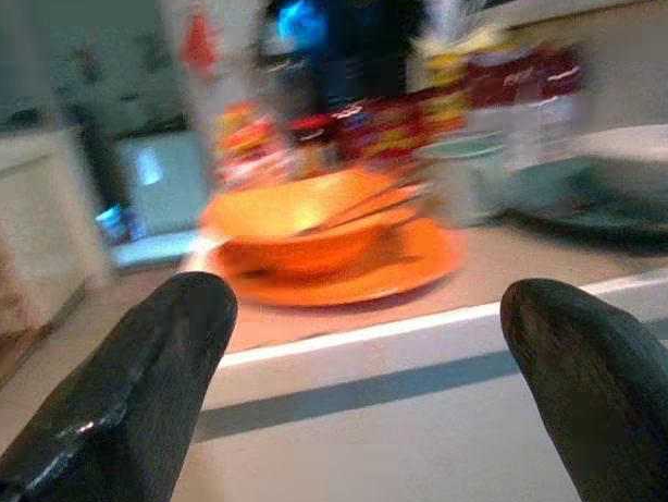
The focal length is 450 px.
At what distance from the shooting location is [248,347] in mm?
285

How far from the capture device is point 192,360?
3.12 inches

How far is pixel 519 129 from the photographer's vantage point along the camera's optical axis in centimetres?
58.5

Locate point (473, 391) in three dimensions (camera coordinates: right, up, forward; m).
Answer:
(0.090, -0.091, 0.287)

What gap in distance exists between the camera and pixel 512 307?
98mm

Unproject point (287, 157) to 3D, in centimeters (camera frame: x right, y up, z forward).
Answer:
(-5.8, 11.8, 56.4)

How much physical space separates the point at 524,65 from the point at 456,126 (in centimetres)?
11.4

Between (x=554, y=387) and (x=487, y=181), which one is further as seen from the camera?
(x=487, y=181)

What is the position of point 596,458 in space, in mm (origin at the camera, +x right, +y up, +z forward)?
(42, -33, 71)

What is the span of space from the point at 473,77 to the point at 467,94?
0.02m

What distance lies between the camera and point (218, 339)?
0.09 metres

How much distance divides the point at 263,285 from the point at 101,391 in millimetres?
283

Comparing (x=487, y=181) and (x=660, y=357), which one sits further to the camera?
(x=487, y=181)

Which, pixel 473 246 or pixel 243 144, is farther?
pixel 243 144

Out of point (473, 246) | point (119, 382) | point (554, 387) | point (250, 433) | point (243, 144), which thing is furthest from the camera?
point (243, 144)

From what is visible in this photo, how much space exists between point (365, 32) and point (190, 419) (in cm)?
82.1

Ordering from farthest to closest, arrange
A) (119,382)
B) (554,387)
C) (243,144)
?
(243,144), (554,387), (119,382)

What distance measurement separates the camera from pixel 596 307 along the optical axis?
7.7cm

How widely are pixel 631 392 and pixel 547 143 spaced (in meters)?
0.59

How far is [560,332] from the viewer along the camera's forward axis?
0.08 metres

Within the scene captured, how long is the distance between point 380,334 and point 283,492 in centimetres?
13.5

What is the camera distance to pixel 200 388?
86mm

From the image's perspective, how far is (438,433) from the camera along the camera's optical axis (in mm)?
300
